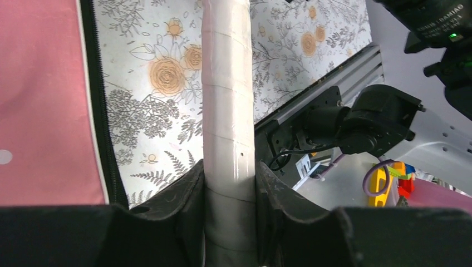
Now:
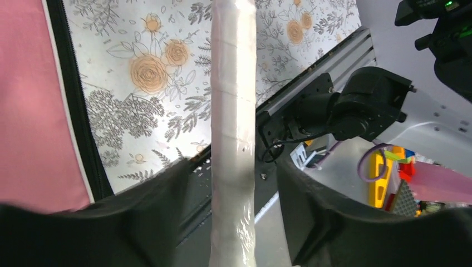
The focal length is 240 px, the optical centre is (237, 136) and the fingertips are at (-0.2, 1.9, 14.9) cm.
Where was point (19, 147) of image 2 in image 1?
[42, 141]
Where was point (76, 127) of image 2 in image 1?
[97, 125]
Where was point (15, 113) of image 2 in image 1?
[42, 108]
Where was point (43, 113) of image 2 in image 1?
[68, 109]
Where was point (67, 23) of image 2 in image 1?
[95, 22]
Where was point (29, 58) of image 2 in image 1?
[60, 56]
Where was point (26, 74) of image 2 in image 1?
[56, 71]
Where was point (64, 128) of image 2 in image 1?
[86, 124]
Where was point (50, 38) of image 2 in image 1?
[80, 35]
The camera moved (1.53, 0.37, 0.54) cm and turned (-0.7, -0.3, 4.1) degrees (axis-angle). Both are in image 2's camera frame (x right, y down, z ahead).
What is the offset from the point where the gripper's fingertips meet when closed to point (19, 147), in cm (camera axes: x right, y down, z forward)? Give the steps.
Match in image 1: (42, 141)
Lens distortion: small
With the camera's turn undone = (42, 141) rotated by (0.7, 0.3, -4.1) degrees = (45, 152)
Shift in x = 45 − 19 = 26 px
Pixels from centre = 45 − 237 = -192 px
Depth = (focal length × move right − pixels from centre × move ahead) ÷ shift = (240 × 1.53 − (-192) × 0.54) ÷ 26 = (367.2 − (-103.68)) ÷ 26 = 470.88 ÷ 26 = 18.1 cm
Right of the camera ≈ -16.7 cm
Down from the camera ≈ 0.8 cm
Offset = (right, down, depth) − fingertips = (-16.7, 0.8, 18.1) − (-0.2, 1.9, 14.9) = (-16.5, -1.1, 3.2) cm
If I closed now, would that point be between the fingertips? no
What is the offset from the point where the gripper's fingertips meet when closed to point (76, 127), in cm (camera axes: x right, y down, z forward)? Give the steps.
Match in image 1: (97, 125)
Lens distortion: small
With the camera's turn undone = (97, 125) rotated by (0.7, 0.3, -4.1) degrees = (98, 132)
Shift in x = 98 − 76 = 22 px
Pixels from centre = 98 − 237 = -139 px
Depth = (focal length × move right − pixels from centre × move ahead) ÷ shift = (240 × 1.53 − (-139) × 0.54) ÷ 22 = (367.2 − (-75.06)) ÷ 22 = 442.26 ÷ 22 = 20.1 cm
Right of the camera = (x − centre x) × depth ÷ focal length = (76 − 237) × 20.1 ÷ 240 = -13.5 cm
Down from the camera = (y − centre y) × depth ÷ focal length = (127 − 136) × 20.1 ÷ 240 = -0.8 cm
Offset = (right, down, depth) − fingertips = (-13.5, -0.8, 20.1) − (-0.2, 1.9, 14.9) = (-13.3, -2.7, 5.2) cm
If I closed now, would that point be between the fingertips? no
